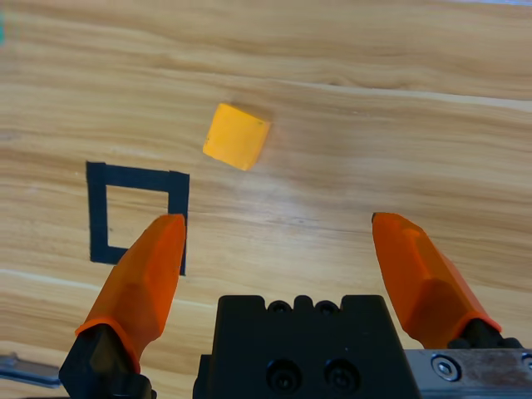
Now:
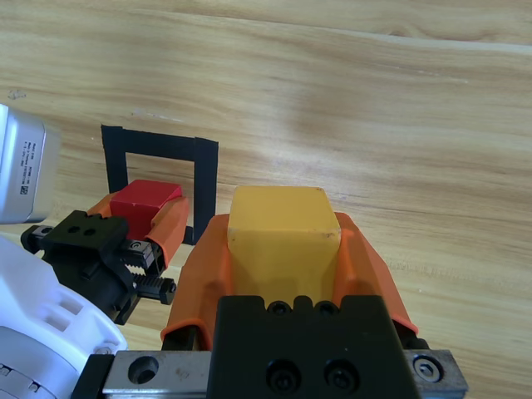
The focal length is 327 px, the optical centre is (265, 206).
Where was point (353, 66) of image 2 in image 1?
[301, 109]
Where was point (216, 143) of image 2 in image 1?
[188, 175]
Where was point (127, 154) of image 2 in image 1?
[108, 187]
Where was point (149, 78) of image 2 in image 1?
[130, 121]
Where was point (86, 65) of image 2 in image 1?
[76, 110]
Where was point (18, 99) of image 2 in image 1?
[13, 140]
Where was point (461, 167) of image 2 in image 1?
[398, 191]
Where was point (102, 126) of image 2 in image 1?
[87, 163]
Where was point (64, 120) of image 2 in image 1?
[52, 158]
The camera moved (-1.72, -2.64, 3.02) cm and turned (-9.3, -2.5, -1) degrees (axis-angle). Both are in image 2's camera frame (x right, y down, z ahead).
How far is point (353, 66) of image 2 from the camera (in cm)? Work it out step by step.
Match in image 1: (301, 109)
Lens distortion: small
Without the rotation = (301, 109) rotated by (9.3, 2.5, 1) degrees = (321, 48)
Disparity in x = 321 − 353 = -32 px
Pixels from centre = 321 − 265 = 56 px
Depth = (focal length × move right − pixels from centre × move ahead) / disparity = (327 × (-1.72) − 56 × 3.02) / (-32) = (-562.44 − 169.12) / (-32) = -731.56 / (-32) = 22.9 cm
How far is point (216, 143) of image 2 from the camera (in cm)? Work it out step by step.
Match in image 1: (188, 175)
Lens distortion: small
Without the rotation = (188, 175) rotated by (9.3, 2.5, 1) degrees = (202, 119)
Disparity in y = 119 − 143 = -24 px
Pixels from centre = 119 − 206 = -87 px
Depth = (focal length × move down − pixels from centre × move ahead) / disparity = (327 × (-2.64) − (-87) × 3.02) / (-24) = (-863.28 − (-262.74)) / (-24) = -600.54 / (-24) = 25.0 cm
